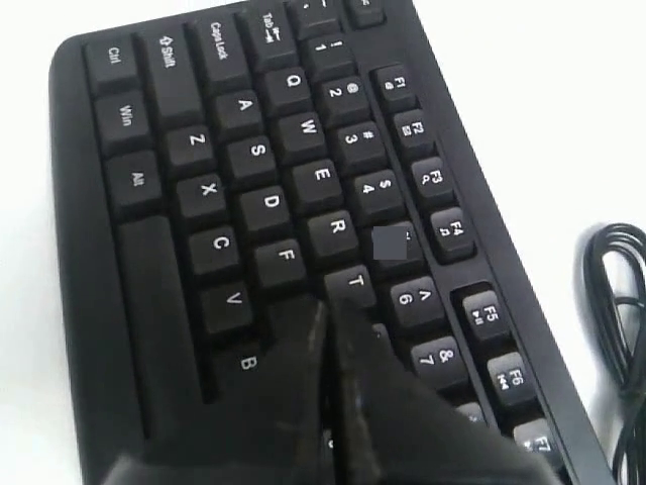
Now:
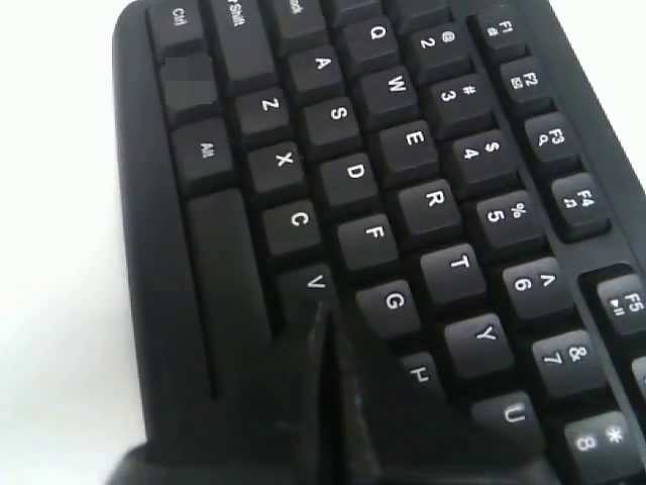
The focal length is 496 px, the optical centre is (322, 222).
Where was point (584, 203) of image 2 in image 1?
[456, 232]
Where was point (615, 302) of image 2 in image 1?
[476, 313]
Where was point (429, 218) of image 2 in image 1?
[332, 243]
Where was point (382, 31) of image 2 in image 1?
[297, 80]
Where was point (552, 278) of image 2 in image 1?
[428, 293]
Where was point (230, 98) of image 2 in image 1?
[161, 132]
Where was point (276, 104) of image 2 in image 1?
[202, 139]
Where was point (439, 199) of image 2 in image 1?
[341, 227]
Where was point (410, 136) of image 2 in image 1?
[318, 172]
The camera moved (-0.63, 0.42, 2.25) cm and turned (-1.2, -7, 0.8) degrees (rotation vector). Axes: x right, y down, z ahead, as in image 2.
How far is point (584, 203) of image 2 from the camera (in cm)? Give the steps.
Match in image 1: (456, 232)
Lens distortion: small
Without the rotation = (456, 232) rotated by (1.2, 7, -0.8) degrees = (524, 219)
Shift in x = 524 - 584 = -60 px
Pixels from centre = 524 - 322 = 202 px
Depth = (focal length * move right - pixels from centre * move ahead) / shift = (496 * (-0.63) - 202 * 2.25) / (-60) = (-312.48 - 454.5) / (-60) = -766.98 / (-60) = 12.8 cm
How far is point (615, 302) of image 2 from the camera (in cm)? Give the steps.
Match in image 1: (476, 313)
Lens distortion: small
Without the rotation = (476, 313) rotated by (1.2, 7, -0.8) degrees = (546, 304)
Shift in x = 546 - 615 = -69 px
Pixels from centre = 546 - 322 = 224 px
Depth = (focal length * move right - pixels from centre * move ahead) / shift = (496 * (-0.63) - 224 * 2.25) / (-69) = (-312.48 - 504) / (-69) = -816.48 / (-69) = 11.8 cm
